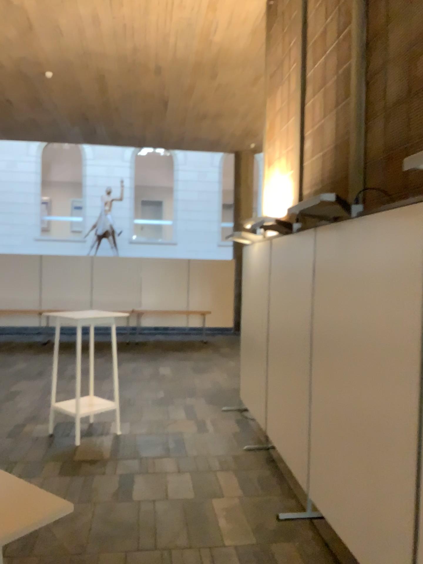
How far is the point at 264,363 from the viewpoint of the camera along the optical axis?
4.41 metres

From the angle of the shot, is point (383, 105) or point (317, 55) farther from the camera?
point (317, 55)

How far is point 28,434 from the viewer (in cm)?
440

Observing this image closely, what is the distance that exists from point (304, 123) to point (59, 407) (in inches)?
138

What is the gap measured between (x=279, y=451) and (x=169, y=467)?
3.00 feet

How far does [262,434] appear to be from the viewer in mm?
4531

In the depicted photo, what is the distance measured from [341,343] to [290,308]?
0.95 m

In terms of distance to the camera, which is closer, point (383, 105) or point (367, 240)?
point (367, 240)

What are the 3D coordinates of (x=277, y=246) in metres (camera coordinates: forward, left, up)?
(4.06, -0.57, 0.25)

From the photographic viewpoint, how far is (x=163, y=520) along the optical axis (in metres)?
3.04

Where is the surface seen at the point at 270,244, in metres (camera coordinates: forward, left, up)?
(4.29, -0.55, 0.28)

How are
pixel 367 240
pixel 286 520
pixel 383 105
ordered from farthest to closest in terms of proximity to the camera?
pixel 286 520 > pixel 383 105 > pixel 367 240

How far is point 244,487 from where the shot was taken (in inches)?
138

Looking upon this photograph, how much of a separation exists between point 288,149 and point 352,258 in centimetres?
233

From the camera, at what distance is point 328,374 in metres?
2.87

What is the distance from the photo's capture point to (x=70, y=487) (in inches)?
137

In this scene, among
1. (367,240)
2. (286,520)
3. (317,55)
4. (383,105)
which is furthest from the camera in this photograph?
(317,55)

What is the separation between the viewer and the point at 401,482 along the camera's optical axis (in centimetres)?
205

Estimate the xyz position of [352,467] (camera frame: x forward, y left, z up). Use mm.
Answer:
(2504, -749, -1010)

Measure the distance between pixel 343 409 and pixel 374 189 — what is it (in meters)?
1.32

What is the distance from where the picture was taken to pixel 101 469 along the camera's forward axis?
12.4 feet

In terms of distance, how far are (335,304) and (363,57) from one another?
1.61 m
